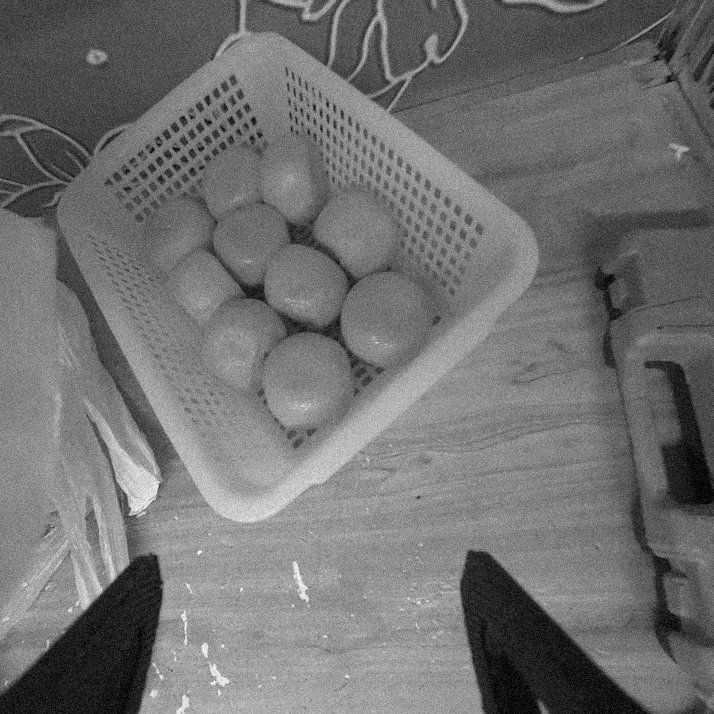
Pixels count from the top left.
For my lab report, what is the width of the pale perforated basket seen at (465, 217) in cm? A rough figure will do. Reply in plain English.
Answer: Roughly 27 centimeters.
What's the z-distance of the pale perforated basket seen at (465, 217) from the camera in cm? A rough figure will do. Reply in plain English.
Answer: It's roughly 29 centimeters from the lens.
